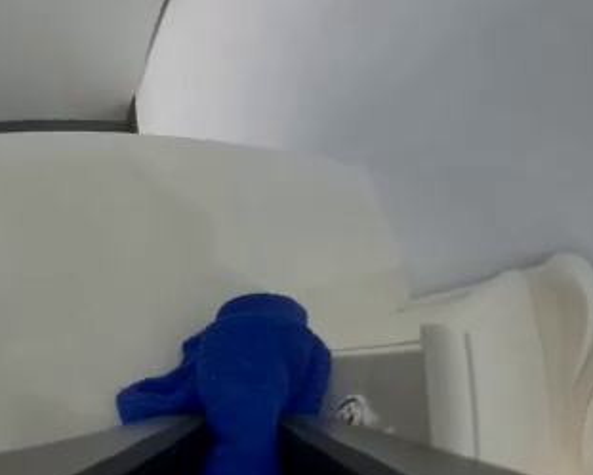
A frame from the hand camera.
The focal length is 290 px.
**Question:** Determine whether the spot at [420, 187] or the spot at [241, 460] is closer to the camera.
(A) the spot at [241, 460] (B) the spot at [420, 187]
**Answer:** (A) the spot at [241, 460]

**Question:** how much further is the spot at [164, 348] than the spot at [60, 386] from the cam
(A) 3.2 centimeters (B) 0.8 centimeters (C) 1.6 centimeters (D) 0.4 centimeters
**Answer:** (A) 3.2 centimeters

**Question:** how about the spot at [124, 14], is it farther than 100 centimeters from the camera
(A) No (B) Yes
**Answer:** (A) No

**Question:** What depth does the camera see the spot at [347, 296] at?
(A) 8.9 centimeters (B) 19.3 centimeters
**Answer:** (B) 19.3 centimeters

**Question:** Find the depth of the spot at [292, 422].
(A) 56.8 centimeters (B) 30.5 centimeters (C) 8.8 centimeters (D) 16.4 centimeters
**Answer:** (C) 8.8 centimeters

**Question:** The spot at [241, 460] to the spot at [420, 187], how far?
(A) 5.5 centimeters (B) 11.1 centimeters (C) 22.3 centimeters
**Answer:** (C) 22.3 centimeters

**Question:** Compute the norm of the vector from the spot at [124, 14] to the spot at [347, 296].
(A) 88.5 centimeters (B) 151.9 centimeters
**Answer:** (A) 88.5 centimeters

